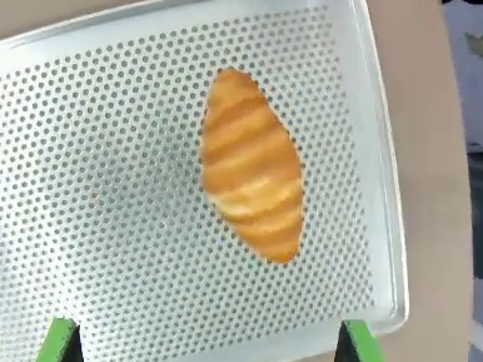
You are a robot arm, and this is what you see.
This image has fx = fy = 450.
the bread estimated length (cm):
12.6
gripper opening for the bread (cm):
6.9
distance the tray @ (59, 169) to the bread @ (252, 181) (cm):
14.7
range to the tray (cm):
33.3
the bread depth estimate (cm):
30.2
